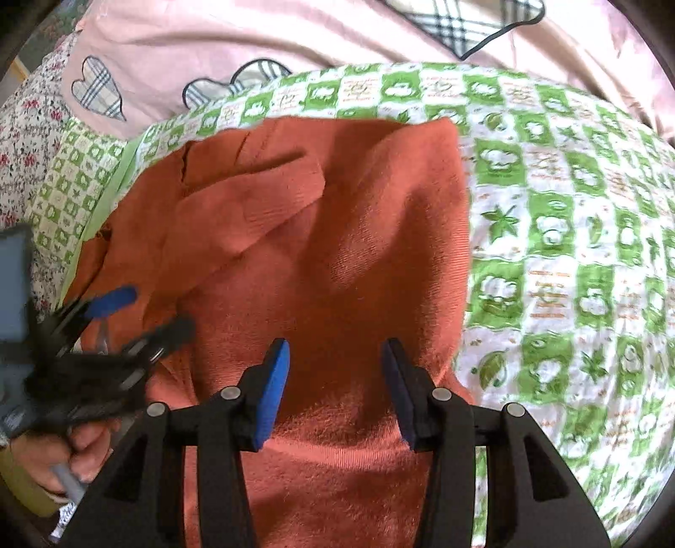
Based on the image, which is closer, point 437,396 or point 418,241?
point 437,396

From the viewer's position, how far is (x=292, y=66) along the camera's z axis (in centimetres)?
23.7

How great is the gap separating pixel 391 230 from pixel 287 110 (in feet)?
0.621

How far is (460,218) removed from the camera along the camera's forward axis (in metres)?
0.140

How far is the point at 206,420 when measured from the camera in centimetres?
6.2

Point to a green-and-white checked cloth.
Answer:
(569, 252)

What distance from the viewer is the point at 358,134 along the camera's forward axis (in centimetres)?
19.3

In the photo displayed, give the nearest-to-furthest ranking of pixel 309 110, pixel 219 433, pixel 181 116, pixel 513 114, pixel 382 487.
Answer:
pixel 219 433
pixel 382 487
pixel 513 114
pixel 309 110
pixel 181 116

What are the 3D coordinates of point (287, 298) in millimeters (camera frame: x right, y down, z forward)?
(-32, 12, 166)

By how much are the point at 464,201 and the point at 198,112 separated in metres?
0.373

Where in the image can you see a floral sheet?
(21, 139)

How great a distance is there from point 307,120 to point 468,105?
14.8 centimetres

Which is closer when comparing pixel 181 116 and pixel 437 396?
pixel 437 396

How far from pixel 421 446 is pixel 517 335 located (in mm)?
112

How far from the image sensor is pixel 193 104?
0.987 feet

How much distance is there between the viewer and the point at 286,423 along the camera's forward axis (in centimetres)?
13.5

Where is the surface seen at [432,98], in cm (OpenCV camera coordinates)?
(8.8, -16.5, 18.3)

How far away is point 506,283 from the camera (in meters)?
0.142

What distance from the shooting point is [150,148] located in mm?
331
